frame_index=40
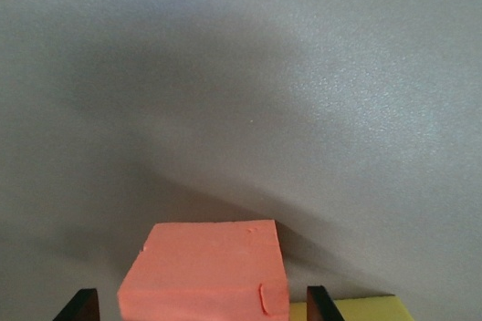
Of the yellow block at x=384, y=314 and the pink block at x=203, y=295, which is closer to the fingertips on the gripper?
The pink block.

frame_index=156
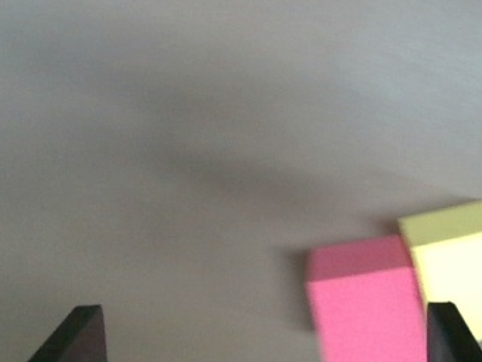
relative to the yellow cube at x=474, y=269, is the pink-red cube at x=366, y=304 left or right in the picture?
Left.

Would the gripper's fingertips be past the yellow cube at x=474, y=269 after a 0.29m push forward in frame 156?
Yes.

